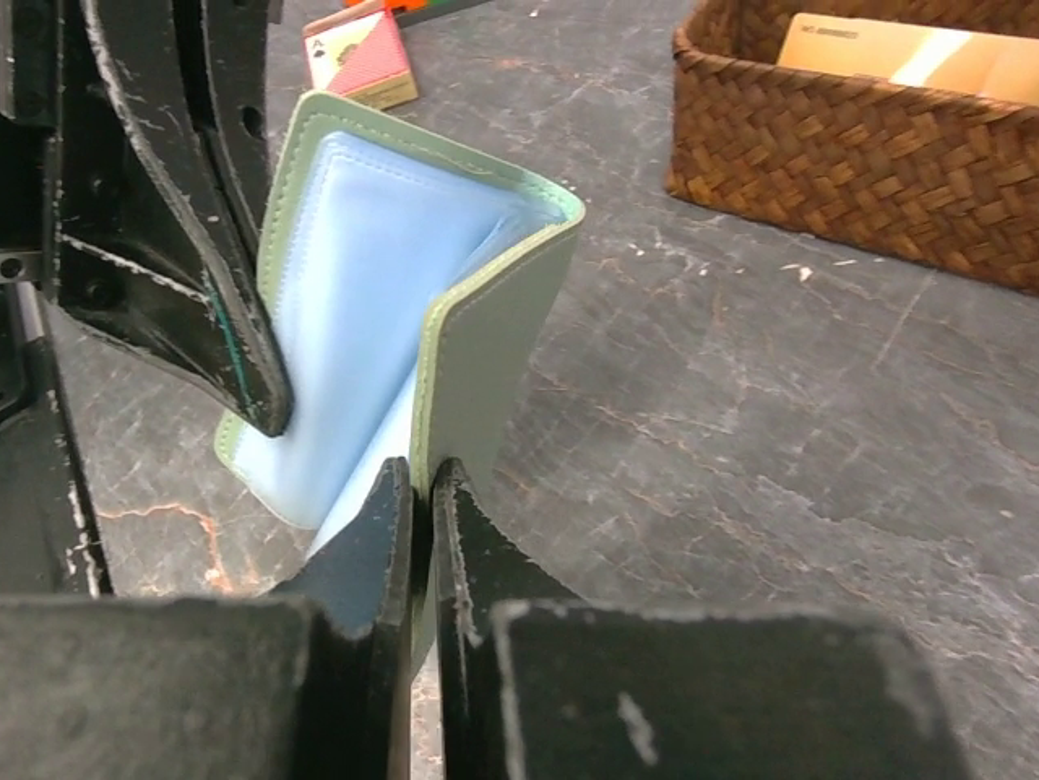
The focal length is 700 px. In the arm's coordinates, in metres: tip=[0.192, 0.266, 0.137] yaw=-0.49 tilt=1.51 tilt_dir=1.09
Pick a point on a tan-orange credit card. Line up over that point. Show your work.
Tan-orange credit card: pixel (979, 64)
Where the gripper would land: (511, 642)
Offset right in the picture ≈ 0.223 m
Offset up in the picture ≈ 0.214 m
Picture right, in the arm's axes = (cos(yaw), sin(yaw)) = (cos(-0.49), sin(-0.49)) = (0.882, -0.471)
Picture up, in the arm's axes = (-sin(yaw), cos(yaw)) = (0.471, 0.882)
Move = offset right × picture right + offset up × picture up = 0.223 × (0.882, -0.471) + 0.214 × (0.471, 0.882) = (0.297, 0.084) m
Goal = tip + move = (0.192, 0.266) + (0.297, 0.084) = (0.489, 0.350) m
Distance to move = √(0.297² + 0.084²) = 0.309 m
Lined up before the move (within 0.02 m)? 0.309 ≥ 0.02, so no
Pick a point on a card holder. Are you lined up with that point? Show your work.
Card holder: pixel (419, 236)
Where the gripper would land: (511, 642)
Offset right in the picture ≈ 0.006 m, ignoring height (the point only appears left of the landing spot because of the viewpoint)
Offset up in the picture ≈ 0.038 m
Picture right, in the arm's axes = (cos(yaw), sin(yaw)) = (cos(-0.49), sin(-0.49)) = (0.882, -0.471)
Picture up, in the arm's axes = (-sin(yaw), cos(yaw)) = (0.471, 0.882)
Move = offset right × picture right + offset up × picture up = 0.006 × (0.882, -0.471) + 0.038 × (0.471, 0.882) = (0.023, 0.031) m
Goal = tip + move = (0.192, 0.266) + (0.023, 0.031) = (0.215, 0.297) m
Distance to move = √(0.023² + 0.031²) = 0.039 m
Lined up (within 0.02 m)? 0.039 ≥ 0.02, so no
